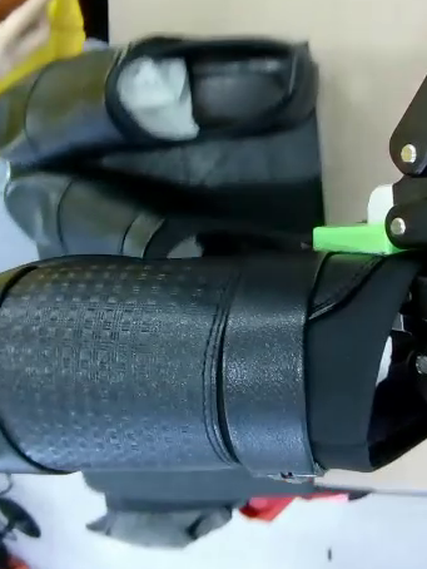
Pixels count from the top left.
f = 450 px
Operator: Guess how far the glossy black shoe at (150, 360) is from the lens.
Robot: Approximately 10.6 cm.
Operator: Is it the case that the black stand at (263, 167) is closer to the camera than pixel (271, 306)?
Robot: no
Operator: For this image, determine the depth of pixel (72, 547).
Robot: I'd say 241.3 cm.
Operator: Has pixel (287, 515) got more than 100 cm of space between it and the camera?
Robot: yes
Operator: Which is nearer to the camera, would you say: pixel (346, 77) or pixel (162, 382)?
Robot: Pixel (162, 382) is the nearer one.
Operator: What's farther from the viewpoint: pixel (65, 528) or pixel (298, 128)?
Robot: Pixel (65, 528) is deeper.
